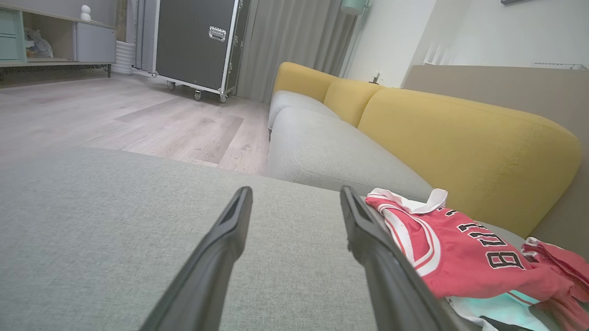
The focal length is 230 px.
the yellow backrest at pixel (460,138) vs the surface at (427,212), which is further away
the yellow backrest at pixel (460,138)

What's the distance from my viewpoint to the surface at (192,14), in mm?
approx. 2066 mm

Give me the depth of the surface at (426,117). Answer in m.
approx. 1.001 m

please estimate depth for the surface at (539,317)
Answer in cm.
approx. 26.5 cm

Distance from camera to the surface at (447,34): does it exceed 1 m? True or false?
true

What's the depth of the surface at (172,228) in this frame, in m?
approx. 0.237 m

